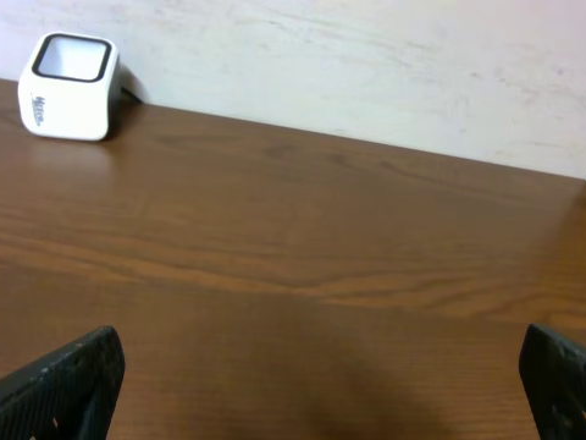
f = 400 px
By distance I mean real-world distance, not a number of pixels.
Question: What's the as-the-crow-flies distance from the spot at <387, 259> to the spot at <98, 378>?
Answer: ~0.325 m.

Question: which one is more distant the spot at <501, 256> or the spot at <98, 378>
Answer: The spot at <501, 256>.

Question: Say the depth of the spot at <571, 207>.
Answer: ~0.551 m.

